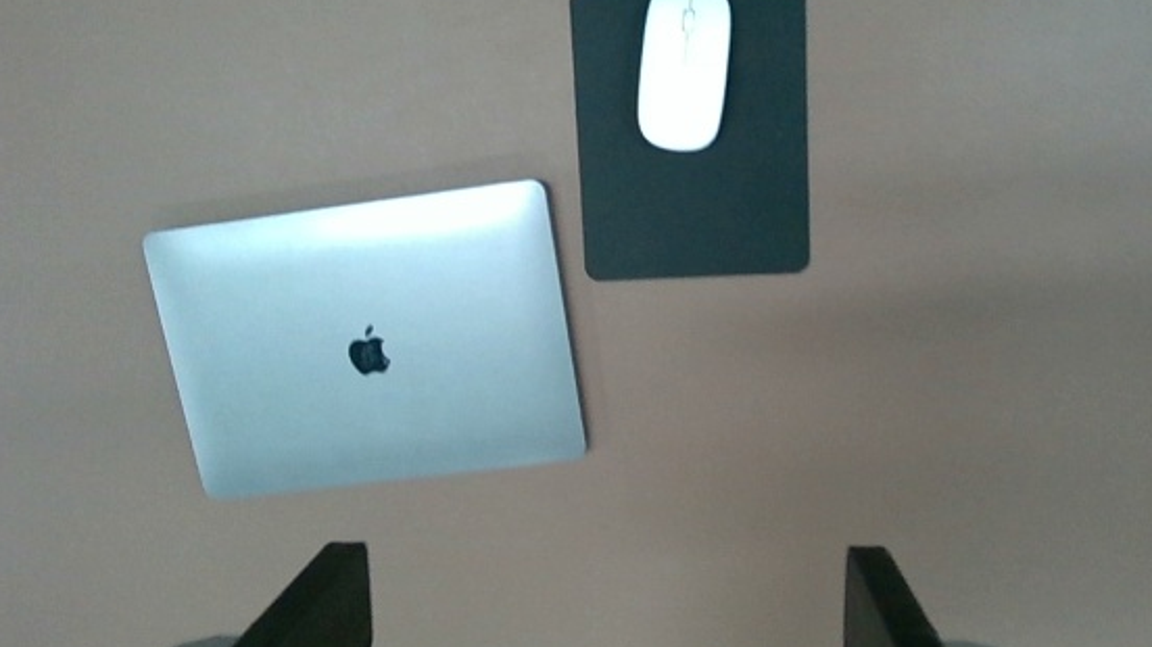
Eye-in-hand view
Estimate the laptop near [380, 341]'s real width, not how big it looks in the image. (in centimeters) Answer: approximately 21.0 cm
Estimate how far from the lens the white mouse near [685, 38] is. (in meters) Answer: approximately 0.550 m
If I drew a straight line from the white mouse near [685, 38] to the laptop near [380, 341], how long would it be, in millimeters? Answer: approximately 313 mm
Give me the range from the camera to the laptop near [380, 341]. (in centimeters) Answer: approximately 60.4 cm
